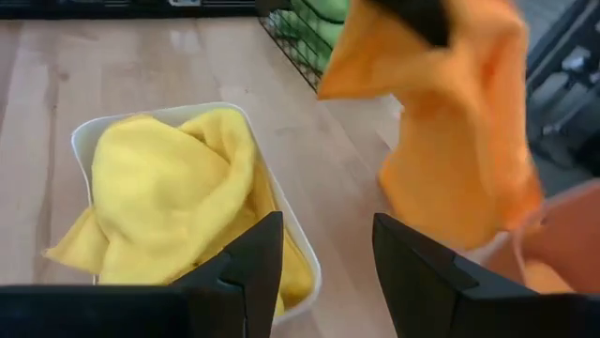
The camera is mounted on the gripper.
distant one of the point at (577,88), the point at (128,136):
The point at (577,88)
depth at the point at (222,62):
18.3 inches
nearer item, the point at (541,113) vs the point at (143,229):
The point at (143,229)
